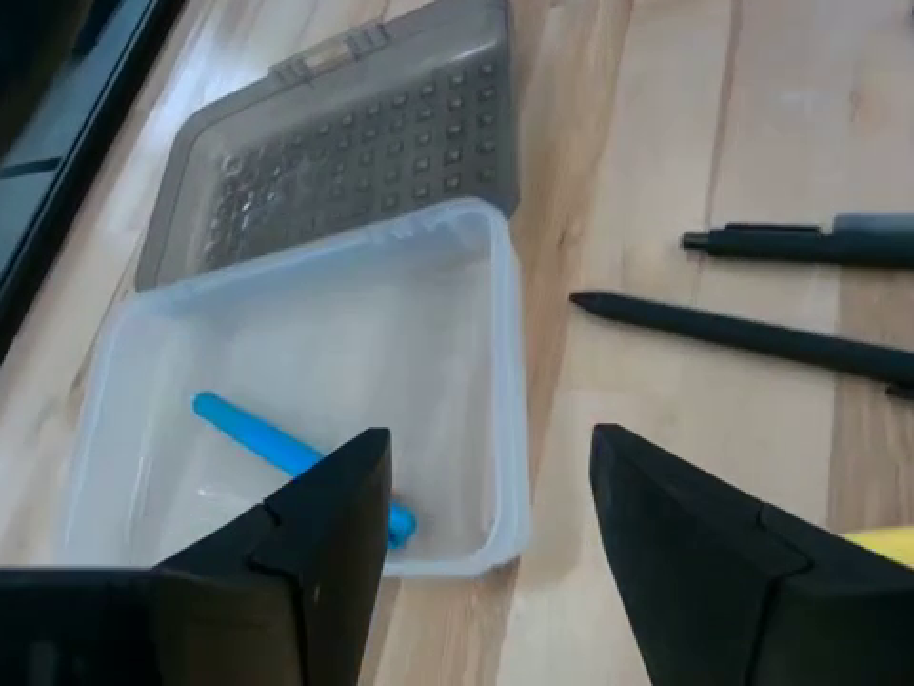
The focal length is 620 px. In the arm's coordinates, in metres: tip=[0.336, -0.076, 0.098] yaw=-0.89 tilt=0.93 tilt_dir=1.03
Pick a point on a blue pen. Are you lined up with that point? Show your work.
Blue pen: pixel (292, 456)
Where the gripper would land if lowered straight down: (616, 560)
Offset right in the picture ≈ -0.122 m
Offset up in the picture ≈ 0.048 m
Picture right, in the arm's axes = (cos(yaw), sin(yaw)) = (cos(-0.89), sin(-0.89)) = (0.629, -0.777)
Picture up, in the arm's axes = (-sin(yaw), cos(yaw)) = (0.777, 0.629)
Move = offset right · picture right + offset up · picture up = -0.122 · (0.629, -0.777) + 0.048 · (0.777, 0.629) = (-0.039, 0.125) m
New position = tip + move = (0.336, -0.076) + (-0.039, 0.125) = (0.297, 0.049) m
Distance to move = √((-0.039)² + 0.125²) = 0.131 m
Lined up (within 0.02 m)? 0.131 ≥ 0.02, so no
